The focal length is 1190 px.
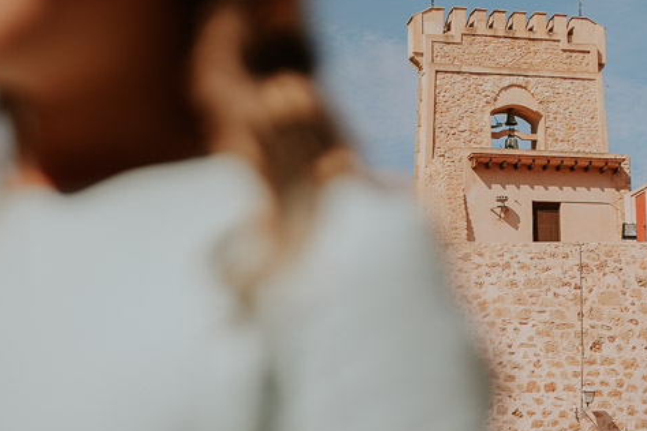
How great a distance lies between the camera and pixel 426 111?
25977 mm

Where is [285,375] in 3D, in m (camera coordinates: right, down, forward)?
(-0.02, 0.08, 0.56)

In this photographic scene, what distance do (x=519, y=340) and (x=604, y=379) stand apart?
1.34 m

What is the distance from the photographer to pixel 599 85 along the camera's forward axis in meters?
26.9

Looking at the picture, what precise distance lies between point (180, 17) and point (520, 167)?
24.2 meters

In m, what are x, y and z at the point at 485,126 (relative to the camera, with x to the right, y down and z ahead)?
(3.60, -1.99, 26.16)

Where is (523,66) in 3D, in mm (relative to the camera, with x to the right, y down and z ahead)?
(4553, -3404, 26696)

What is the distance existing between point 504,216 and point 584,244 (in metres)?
6.89

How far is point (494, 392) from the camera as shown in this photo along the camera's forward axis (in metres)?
0.58

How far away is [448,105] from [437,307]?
25.8 meters

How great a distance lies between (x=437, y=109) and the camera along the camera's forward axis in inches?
1025

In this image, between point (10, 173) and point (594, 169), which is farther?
point (594, 169)

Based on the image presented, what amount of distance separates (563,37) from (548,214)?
482cm

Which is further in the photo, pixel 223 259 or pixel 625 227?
pixel 625 227

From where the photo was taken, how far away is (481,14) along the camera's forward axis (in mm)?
26730

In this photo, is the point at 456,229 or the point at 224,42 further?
the point at 456,229

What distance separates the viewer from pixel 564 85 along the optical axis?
2672 centimetres

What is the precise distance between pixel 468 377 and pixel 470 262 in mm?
17064

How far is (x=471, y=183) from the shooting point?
24.5 metres

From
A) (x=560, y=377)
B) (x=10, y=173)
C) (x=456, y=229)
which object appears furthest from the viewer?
(x=456, y=229)

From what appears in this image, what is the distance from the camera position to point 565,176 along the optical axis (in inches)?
969

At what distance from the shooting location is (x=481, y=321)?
680 millimetres

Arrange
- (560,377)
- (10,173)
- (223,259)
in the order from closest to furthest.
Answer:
(223,259) < (10,173) < (560,377)
